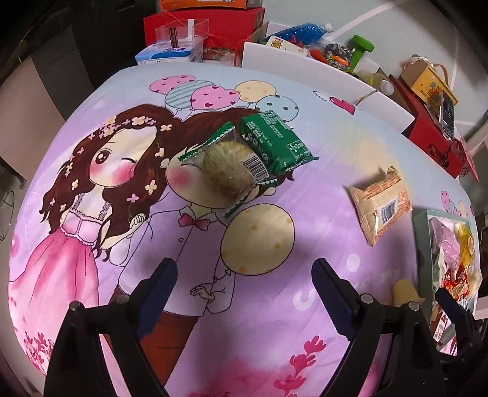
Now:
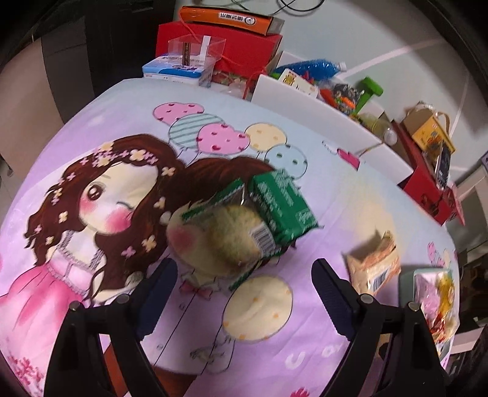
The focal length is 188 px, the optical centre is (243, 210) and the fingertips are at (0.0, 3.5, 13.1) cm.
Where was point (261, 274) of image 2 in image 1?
[258, 203]
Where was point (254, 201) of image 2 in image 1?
[246, 140]
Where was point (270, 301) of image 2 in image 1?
[271, 230]
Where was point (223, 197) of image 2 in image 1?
[216, 138]
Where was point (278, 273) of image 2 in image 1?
[276, 202]
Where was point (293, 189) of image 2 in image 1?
[282, 125]
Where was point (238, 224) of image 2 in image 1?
[229, 155]
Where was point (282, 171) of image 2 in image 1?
[270, 112]
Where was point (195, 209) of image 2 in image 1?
[190, 151]
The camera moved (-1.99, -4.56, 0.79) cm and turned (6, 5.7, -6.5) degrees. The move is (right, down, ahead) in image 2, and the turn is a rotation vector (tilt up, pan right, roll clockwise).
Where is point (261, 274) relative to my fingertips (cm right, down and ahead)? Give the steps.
In image 1: (258, 203)
Lens distortion: small
With the camera's turn undone = (258, 203) rotated by (-6, -5.7, 6.5) degrees = (239, 223)
Disparity in y = 223 - 274 = -51 px
Pixels from centre = 223 - 210 = 13 px
Depth = (focal length * move down - pixels from centre * move ahead) / disparity = (188 * (-4.56) - 13 * 0.79) / (-51) = (-857.28 - 10.27) / (-51) = -867.55 / (-51) = 17.0 cm
Right of the camera: about 1.7 cm
Down from the camera: about 6.0 cm
Offset = (right, down, depth) - fingertips = (1.7, 6.0, 17.0) - (0.0, 3.5, 13.1) = (1.7, 2.5, 3.9) cm
If I closed now, would that point be between the fingertips? no
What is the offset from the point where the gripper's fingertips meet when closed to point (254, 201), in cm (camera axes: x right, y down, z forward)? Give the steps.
In image 1: (246, 140)
Lens distortion: too large to triangulate
Depth: about 18.0 cm
Right of the camera = (x - centre x) * depth / focal length = (254 - 243) * 18.0 / 188 = 1.1 cm
Down from the camera = (y - centre y) * depth / focal length = (201 - 210) * 18.0 / 188 = -0.9 cm
Offset = (right, down, depth) - fingertips = (1.1, -0.9, 18.0) - (0.0, 3.5, 13.1) = (1.1, -4.4, 4.9) cm
If I closed now, would that point be between the fingertips? no
